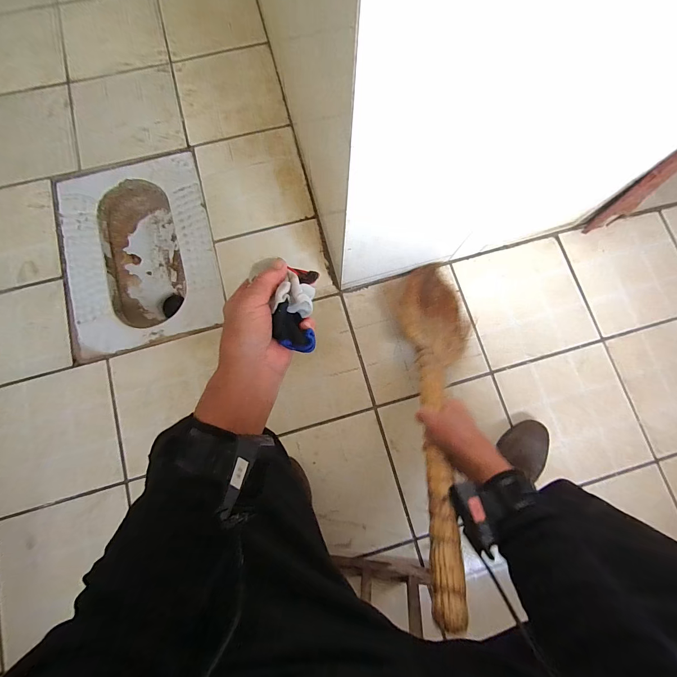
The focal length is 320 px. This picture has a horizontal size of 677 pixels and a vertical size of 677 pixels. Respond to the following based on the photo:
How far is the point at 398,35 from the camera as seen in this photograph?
0.625 meters

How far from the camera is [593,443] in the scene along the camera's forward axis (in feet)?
2.589

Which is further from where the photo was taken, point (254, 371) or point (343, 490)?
point (343, 490)

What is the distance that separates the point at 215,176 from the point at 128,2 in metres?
0.738

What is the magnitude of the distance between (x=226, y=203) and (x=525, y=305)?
2.873ft

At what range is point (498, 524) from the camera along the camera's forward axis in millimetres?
383

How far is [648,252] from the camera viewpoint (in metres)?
0.881

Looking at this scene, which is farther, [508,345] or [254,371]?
[508,345]

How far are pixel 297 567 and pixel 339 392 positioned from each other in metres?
0.470

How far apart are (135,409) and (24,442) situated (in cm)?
27.3

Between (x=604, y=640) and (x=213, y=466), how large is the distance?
399 mm

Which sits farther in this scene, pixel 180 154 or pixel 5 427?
pixel 180 154

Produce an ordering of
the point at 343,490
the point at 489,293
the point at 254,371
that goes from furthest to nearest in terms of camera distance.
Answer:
1. the point at 489,293
2. the point at 343,490
3. the point at 254,371

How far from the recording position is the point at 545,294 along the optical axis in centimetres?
87.6

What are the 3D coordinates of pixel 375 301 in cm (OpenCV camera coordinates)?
(9.8, -9.8, 85.2)

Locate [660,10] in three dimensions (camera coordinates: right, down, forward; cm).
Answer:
(52.4, -53.2, 52.7)

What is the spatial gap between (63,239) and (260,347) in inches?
36.82

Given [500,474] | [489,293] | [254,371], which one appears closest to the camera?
[254,371]

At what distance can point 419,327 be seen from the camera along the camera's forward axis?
2.386ft

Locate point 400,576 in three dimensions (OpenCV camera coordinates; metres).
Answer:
(0.135, 0.522, 0.710)

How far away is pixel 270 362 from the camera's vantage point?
13.05 inches

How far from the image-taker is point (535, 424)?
2.505ft

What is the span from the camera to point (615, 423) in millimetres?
805
